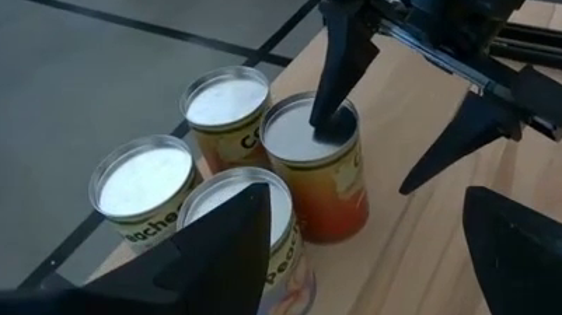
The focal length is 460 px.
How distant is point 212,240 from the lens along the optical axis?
77 millimetres

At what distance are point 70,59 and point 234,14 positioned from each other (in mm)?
904

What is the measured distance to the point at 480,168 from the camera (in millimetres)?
550

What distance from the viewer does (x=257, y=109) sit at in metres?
0.330

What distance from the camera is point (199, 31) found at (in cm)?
251.0

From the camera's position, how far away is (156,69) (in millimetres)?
2344

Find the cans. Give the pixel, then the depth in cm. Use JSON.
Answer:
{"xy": [330, 195], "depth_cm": 31.6}

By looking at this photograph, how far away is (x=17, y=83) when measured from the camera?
2466 millimetres

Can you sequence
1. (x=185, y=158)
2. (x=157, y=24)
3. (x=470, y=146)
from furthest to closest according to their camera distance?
1. (x=157, y=24)
2. (x=185, y=158)
3. (x=470, y=146)

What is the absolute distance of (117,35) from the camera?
103.63 inches

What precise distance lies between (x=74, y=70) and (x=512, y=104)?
8.401ft

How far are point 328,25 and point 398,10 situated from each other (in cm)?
4.6

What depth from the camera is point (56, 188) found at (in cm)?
189.8

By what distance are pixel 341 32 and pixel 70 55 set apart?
2.616m

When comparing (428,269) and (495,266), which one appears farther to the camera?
(428,269)

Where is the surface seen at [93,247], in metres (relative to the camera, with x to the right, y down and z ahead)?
(-0.640, 0.306, 1.666)

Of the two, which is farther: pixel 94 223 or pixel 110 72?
pixel 110 72

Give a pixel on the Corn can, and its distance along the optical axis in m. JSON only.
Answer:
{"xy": [310, 161], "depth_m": 0.286}

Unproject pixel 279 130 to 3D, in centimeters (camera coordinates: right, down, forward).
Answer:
(0.0, -1.8, 31.0)
